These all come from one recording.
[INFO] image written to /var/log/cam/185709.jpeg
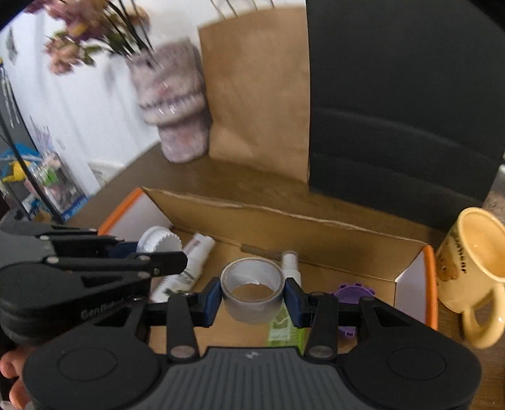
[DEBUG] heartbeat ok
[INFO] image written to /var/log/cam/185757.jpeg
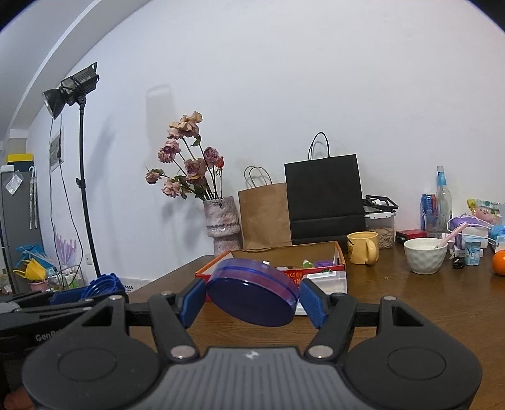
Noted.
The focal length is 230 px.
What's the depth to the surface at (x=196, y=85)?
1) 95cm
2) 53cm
1)
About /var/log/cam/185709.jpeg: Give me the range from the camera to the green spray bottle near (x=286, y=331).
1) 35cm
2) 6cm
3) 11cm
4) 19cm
4)
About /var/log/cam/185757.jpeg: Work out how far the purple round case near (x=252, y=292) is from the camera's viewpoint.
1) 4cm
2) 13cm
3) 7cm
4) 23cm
2)
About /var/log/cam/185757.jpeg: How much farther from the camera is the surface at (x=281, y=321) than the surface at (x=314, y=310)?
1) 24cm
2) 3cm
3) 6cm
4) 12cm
2)
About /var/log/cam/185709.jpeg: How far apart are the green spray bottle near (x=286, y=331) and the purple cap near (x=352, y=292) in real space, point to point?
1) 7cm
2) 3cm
1)
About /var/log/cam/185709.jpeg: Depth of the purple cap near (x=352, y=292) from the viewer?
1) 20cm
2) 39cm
1)
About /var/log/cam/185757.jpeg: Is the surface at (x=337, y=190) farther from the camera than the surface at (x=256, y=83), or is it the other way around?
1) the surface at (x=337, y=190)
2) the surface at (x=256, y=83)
2)
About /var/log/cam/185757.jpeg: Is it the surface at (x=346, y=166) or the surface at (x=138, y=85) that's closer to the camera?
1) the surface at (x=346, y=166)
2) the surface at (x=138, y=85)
1)
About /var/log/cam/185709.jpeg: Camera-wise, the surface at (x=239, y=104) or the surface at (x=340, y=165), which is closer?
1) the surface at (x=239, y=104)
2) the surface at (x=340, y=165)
2)
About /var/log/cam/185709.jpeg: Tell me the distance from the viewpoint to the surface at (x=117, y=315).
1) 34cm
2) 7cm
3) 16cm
2)
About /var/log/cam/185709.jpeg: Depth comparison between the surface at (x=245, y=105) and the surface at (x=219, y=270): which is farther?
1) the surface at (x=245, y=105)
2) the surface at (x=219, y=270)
1)
